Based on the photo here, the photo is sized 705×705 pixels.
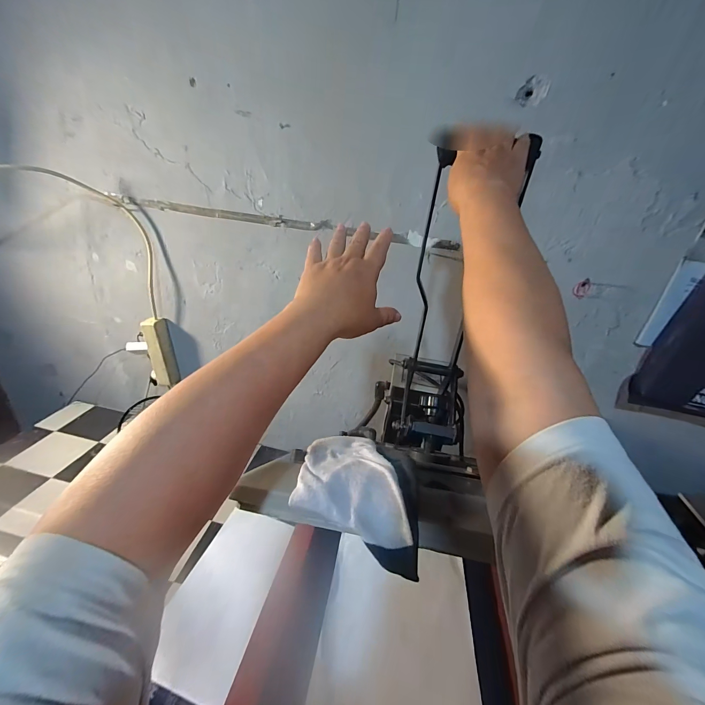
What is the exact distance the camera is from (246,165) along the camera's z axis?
0.701m

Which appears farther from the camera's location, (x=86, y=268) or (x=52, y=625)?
(x=86, y=268)

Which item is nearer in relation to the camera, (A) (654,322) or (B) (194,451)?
(B) (194,451)

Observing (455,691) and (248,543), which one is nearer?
(455,691)

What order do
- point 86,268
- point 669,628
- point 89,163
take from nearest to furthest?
point 669,628 → point 89,163 → point 86,268

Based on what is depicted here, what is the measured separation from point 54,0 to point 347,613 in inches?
49.66

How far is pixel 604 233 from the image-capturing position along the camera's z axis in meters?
0.636

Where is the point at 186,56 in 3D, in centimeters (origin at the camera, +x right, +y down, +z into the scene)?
(-34.1, -61.1, 64.0)

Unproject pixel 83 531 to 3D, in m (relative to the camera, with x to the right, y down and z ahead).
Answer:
(-0.133, 0.089, 0.154)

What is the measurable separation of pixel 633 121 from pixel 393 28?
18.30 inches

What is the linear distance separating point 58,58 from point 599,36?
3.484ft

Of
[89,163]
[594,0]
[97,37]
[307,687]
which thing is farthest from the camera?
[89,163]

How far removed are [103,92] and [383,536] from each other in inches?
39.87

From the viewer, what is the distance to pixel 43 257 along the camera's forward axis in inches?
35.47

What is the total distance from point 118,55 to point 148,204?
0.285m

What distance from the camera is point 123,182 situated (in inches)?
30.15

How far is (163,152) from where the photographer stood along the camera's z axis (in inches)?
28.27

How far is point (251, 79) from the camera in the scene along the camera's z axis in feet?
2.080

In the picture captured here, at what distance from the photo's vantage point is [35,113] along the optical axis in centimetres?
74.0

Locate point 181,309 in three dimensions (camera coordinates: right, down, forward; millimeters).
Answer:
(-492, -124, 893)

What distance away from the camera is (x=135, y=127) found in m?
0.708

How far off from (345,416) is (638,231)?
0.813 m

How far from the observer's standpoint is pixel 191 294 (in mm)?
865
